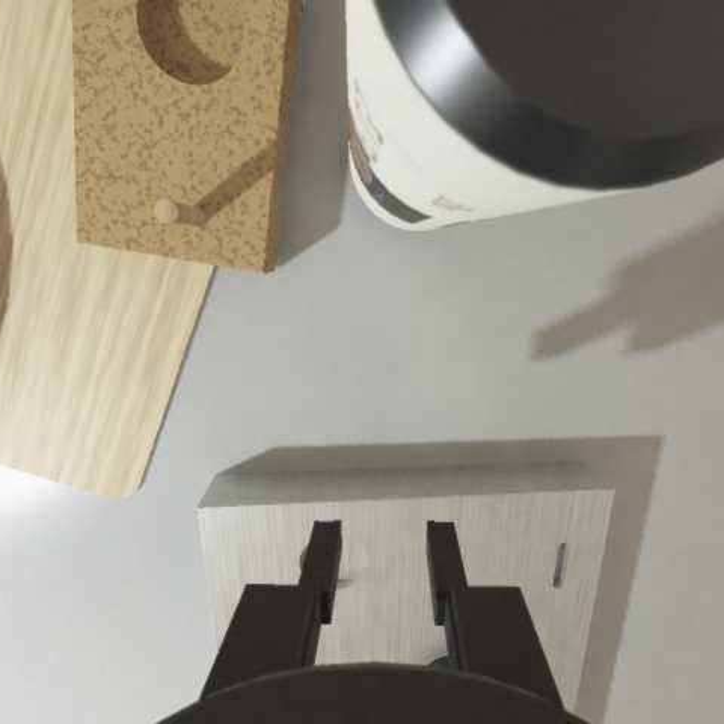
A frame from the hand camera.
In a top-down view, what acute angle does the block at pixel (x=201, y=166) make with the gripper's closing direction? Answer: Around 80 degrees.
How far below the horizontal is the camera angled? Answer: Around 74 degrees.
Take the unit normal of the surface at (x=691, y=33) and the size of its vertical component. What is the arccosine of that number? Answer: Around 0 degrees.
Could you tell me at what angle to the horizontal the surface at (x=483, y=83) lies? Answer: Around 45 degrees.
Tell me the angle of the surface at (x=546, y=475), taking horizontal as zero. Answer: Around 90 degrees.
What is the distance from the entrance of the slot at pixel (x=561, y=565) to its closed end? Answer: Around 0.5 cm.
